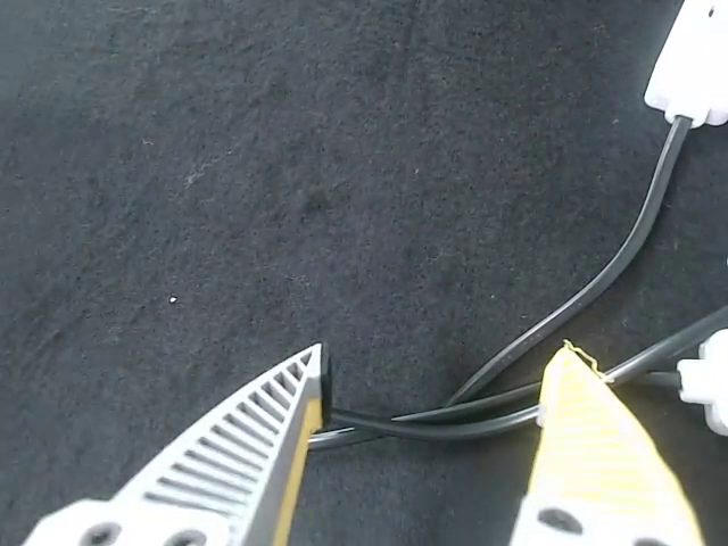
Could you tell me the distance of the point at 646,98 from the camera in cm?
18.3

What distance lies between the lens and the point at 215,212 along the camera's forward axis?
20.6 centimetres

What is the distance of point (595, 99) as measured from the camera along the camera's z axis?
191mm

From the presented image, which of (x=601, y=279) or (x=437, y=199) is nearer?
(x=601, y=279)

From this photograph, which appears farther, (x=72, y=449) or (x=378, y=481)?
(x=72, y=449)

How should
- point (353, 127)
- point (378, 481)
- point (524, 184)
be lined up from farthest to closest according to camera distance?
point (353, 127) > point (524, 184) > point (378, 481)

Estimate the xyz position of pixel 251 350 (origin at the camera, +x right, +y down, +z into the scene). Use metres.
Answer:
(-0.036, 0.030, 0.186)

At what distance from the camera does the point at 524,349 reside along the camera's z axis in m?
0.17

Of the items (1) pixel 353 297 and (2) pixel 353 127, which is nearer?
(1) pixel 353 297

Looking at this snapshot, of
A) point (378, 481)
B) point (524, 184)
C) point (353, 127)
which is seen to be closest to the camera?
point (378, 481)

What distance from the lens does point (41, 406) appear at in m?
0.20

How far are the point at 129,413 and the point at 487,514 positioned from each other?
0.13 meters

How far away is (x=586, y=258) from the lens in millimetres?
173

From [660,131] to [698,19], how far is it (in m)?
0.04

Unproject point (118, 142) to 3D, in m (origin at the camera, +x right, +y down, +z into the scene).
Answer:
(-0.101, -0.054, 0.226)

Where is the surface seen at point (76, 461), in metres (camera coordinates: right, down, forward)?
(-0.098, 0.070, 0.186)

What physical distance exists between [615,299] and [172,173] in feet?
0.57

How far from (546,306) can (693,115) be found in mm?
80

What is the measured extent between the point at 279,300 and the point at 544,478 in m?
0.12

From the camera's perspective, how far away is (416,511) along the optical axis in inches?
6.30

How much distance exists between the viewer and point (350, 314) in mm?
183

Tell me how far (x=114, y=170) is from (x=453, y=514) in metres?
0.19

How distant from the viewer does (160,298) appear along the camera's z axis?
199 mm
